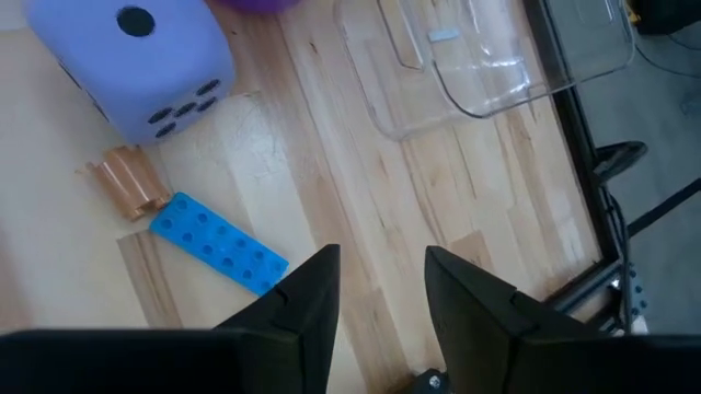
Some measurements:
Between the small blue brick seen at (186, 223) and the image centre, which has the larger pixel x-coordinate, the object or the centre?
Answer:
the centre
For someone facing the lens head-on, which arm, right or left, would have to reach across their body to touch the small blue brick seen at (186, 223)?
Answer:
left
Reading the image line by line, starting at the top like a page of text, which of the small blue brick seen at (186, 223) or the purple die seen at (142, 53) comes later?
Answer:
the small blue brick
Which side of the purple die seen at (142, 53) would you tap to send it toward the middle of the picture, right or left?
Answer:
left
